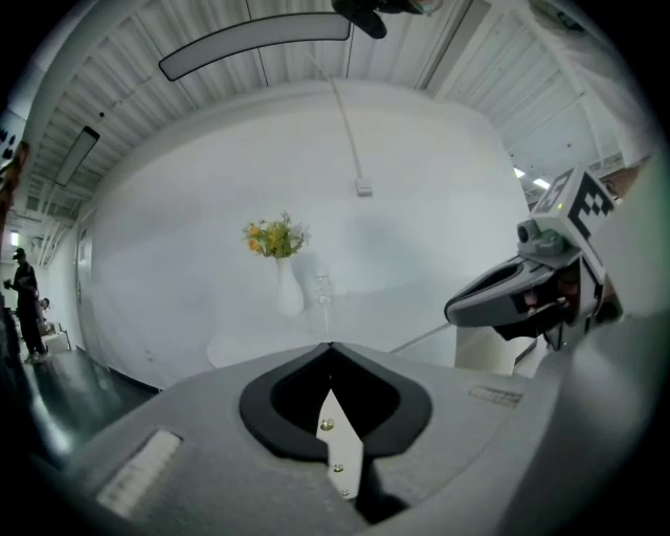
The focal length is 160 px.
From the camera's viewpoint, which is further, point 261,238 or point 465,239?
point 465,239

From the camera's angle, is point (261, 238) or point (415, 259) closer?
point (261, 238)

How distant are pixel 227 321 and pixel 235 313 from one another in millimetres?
72

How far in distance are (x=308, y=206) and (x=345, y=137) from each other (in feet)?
1.915

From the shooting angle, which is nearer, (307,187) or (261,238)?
(261,238)

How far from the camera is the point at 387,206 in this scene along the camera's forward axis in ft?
2.835

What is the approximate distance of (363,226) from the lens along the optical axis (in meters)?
0.845

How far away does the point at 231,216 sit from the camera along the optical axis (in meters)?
0.810

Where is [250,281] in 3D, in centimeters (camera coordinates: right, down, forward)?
(-43.4, 8.0, 79.1)

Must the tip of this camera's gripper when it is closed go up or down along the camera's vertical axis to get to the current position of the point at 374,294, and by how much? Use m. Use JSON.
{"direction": "down", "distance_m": 0.092}

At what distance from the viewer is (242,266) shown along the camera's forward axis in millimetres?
794

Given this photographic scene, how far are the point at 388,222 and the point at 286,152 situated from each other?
0.775 meters

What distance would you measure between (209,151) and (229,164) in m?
0.281

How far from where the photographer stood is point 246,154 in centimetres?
84.3

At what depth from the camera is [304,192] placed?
0.843 metres

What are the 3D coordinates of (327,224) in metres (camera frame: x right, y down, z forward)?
(-0.026, -0.225, 0.835)

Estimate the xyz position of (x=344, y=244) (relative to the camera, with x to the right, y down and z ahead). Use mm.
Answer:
(68, -116, 831)

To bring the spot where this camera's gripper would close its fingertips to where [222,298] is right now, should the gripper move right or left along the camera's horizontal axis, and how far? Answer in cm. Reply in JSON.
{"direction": "left", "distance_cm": 62.0}

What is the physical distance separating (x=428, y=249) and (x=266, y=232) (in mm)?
871

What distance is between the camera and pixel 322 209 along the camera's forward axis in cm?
84.0

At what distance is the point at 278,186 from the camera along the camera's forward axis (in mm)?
837

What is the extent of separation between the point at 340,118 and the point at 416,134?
0.594m

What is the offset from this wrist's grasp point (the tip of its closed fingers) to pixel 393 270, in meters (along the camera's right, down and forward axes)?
(0.326, -0.029, 0.723)

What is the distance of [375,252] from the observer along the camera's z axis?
0.836 m

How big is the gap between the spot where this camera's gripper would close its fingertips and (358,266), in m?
0.729
